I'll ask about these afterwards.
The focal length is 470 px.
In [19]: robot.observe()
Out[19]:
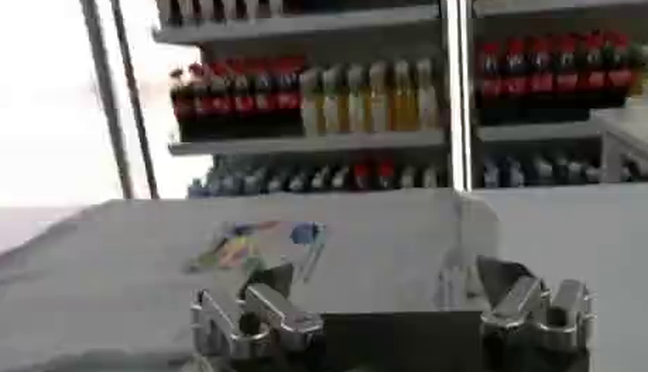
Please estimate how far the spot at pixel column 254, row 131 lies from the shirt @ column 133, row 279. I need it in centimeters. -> around 102.3 cm
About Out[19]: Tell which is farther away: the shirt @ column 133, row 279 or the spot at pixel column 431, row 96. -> the spot at pixel column 431, row 96
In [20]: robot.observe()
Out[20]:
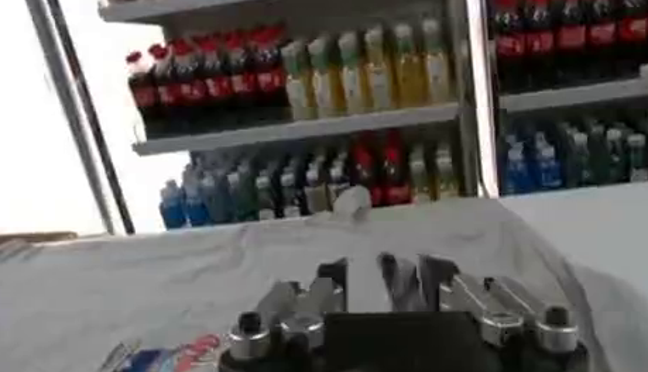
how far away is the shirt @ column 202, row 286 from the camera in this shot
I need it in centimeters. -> around 39.1 cm
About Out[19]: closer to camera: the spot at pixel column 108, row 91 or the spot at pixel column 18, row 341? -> the spot at pixel column 18, row 341
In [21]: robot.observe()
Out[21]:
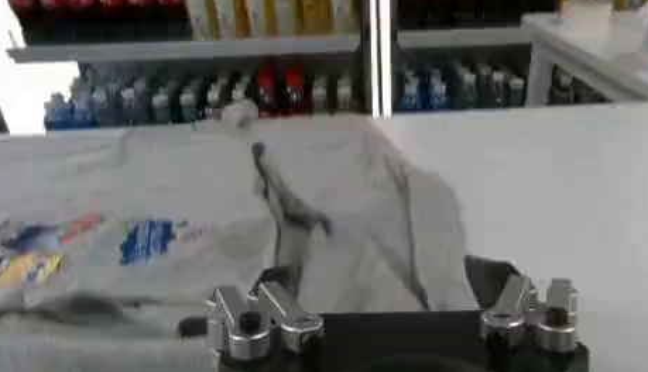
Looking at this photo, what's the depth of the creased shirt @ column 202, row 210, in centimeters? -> around 37.1 cm
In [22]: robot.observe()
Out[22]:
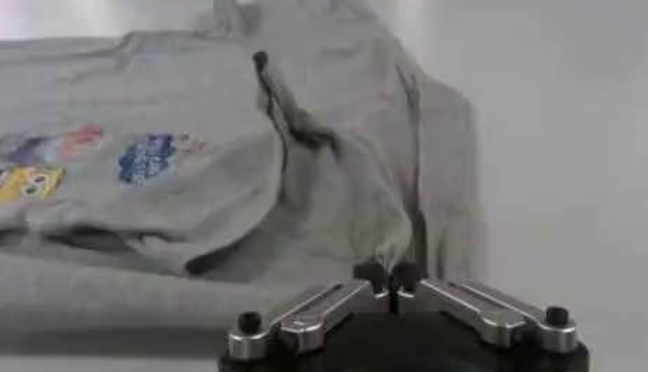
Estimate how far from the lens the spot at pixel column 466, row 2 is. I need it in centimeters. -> around 50.0 cm
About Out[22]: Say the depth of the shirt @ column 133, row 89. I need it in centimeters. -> around 39.0 cm
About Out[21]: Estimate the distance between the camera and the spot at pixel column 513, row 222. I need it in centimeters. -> around 32.9 cm
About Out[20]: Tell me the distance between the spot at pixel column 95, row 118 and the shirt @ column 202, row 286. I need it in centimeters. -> around 101.0 cm
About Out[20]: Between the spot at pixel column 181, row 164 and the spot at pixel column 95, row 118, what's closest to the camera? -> the spot at pixel column 95, row 118
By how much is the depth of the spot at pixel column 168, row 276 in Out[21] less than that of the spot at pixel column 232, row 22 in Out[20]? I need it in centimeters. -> 118.8 cm
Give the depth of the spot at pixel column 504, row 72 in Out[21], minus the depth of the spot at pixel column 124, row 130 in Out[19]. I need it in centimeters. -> -105.6 cm
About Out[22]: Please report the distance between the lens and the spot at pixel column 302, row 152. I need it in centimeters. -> around 30.9 cm
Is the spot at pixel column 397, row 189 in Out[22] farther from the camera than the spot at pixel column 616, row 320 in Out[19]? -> no
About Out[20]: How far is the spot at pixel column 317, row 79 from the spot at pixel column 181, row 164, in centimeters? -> around 108.3 cm
